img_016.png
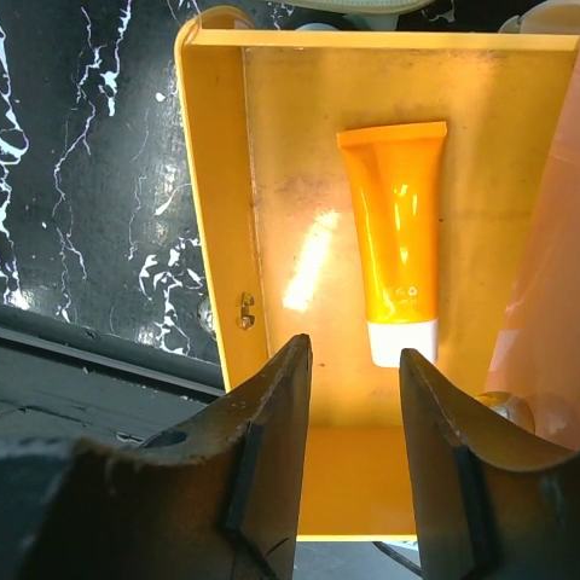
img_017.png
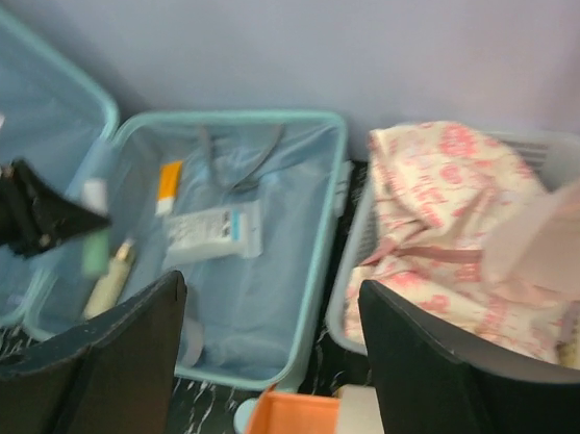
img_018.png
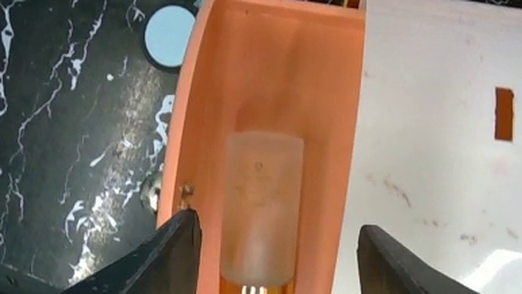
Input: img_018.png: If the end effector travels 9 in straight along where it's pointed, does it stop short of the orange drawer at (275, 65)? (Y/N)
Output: N
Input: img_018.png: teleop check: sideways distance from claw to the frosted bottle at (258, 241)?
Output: 0.3 in to the left
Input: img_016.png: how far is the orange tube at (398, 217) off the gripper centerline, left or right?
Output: 0.8 in to the right
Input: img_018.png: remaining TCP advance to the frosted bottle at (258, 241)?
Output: 1.8 in
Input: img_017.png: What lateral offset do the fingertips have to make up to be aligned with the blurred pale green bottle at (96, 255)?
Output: 8.3 in to the left
